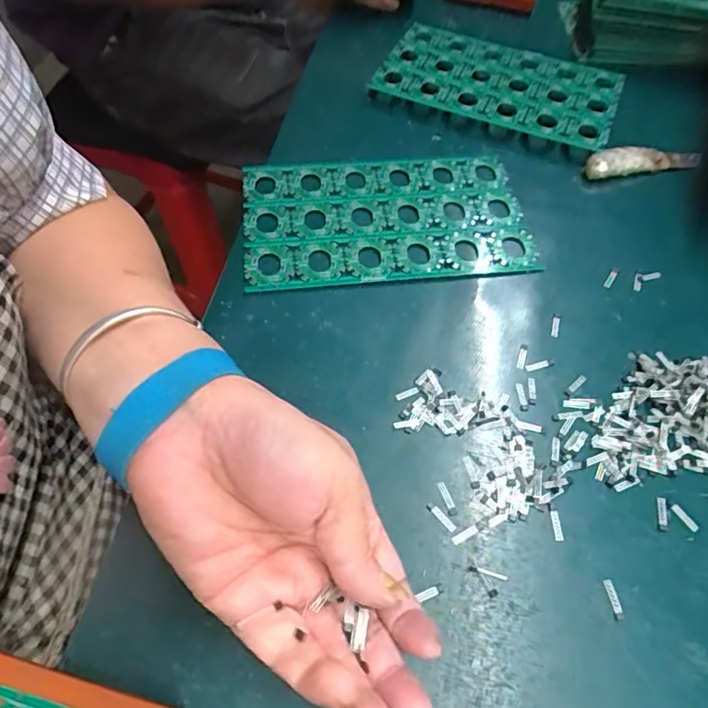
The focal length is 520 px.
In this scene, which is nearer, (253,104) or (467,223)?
(467,223)

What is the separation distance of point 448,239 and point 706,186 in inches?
9.49

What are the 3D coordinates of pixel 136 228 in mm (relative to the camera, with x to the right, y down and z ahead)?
(-132, -76, 315)

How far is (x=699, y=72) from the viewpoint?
21.16 inches

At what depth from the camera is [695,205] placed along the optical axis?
1.378 ft

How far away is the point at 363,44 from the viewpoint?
551 mm

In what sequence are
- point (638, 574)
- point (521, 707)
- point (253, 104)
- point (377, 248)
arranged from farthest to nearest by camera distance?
point (253, 104) > point (377, 248) > point (638, 574) > point (521, 707)

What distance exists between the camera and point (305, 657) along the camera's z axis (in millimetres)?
183

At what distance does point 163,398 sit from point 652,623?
0.799 ft

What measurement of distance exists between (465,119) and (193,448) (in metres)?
0.39

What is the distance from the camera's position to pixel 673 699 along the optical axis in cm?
22.7

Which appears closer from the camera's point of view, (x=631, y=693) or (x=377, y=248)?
(x=631, y=693)

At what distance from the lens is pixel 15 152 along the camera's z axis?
9.44 inches

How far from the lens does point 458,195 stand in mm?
400

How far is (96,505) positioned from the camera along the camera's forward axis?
303 mm

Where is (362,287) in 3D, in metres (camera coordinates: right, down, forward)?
(0.005, -0.045, 0.348)

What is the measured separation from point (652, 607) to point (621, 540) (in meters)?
0.03

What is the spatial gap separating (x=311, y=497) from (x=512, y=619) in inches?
4.98

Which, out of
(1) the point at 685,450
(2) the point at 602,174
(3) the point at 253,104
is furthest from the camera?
(3) the point at 253,104

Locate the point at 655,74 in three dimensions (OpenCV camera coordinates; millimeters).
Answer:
(319, -295, 548)

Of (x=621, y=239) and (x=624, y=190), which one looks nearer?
(x=621, y=239)

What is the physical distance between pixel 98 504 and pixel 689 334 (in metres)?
0.38

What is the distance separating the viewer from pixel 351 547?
0.646 feet
